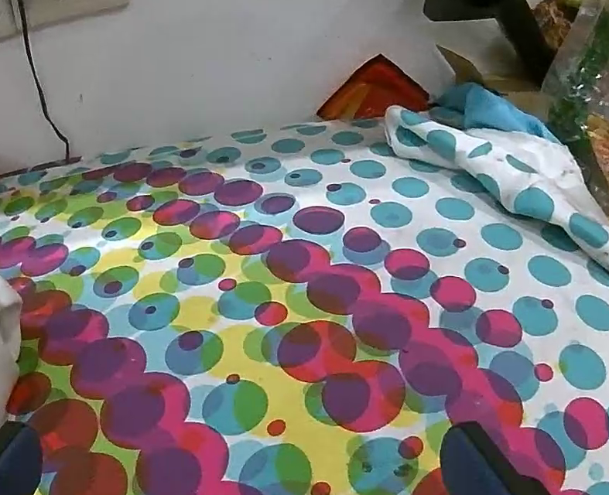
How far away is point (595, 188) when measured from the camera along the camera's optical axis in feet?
0.856

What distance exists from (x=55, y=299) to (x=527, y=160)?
0.280 meters

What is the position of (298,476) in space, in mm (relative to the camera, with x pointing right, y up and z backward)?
(-1, -75, -144)

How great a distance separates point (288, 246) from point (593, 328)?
0.521 ft

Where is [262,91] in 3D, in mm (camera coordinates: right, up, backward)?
(-30, 122, -358)

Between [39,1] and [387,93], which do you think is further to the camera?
[387,93]

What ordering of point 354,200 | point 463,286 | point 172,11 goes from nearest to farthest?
1. point 463,286
2. point 354,200
3. point 172,11

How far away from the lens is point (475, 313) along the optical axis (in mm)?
203

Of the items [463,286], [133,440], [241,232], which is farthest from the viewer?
[241,232]

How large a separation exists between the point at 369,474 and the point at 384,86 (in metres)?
0.299

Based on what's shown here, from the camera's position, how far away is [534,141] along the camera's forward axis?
0.287m

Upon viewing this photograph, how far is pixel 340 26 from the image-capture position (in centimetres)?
34.1

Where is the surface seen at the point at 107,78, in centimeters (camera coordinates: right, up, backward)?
(-14.4, 13.1, -32.1)

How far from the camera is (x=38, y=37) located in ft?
0.937

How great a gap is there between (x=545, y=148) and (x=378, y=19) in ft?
0.528

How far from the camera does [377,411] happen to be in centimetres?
16.4

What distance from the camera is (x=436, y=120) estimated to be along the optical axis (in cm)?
35.9

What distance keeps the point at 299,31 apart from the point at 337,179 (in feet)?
0.420

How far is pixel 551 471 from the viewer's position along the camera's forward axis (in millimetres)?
138

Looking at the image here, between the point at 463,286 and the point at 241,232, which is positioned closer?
the point at 463,286

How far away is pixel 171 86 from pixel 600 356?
327 mm

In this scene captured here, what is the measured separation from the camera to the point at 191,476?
143mm

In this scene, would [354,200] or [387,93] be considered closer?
[354,200]
